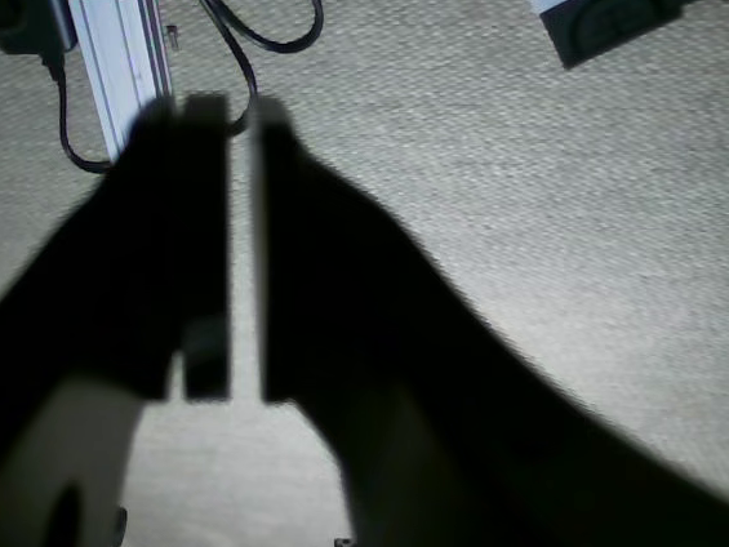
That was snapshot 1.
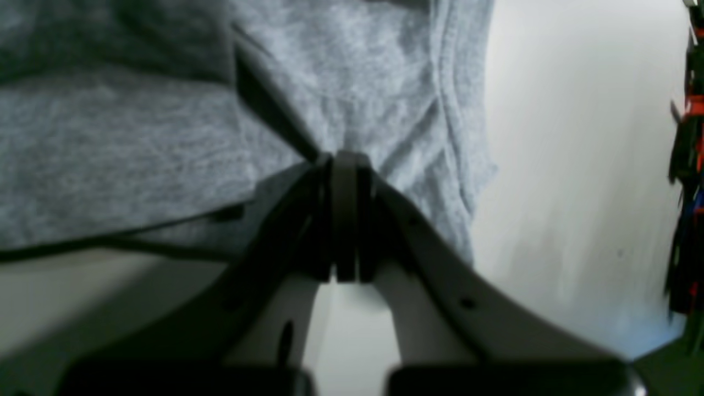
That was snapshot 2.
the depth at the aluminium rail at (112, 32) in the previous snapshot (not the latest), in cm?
54.0 centimeters
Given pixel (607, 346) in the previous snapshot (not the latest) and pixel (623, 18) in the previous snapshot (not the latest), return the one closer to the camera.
pixel (623, 18) in the previous snapshot (not the latest)
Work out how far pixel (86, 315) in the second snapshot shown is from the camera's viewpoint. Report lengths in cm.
8.4 centimeters
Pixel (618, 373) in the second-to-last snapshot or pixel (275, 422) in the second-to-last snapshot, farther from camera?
pixel (275, 422) in the second-to-last snapshot
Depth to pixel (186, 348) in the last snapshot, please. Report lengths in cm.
4.7 centimeters
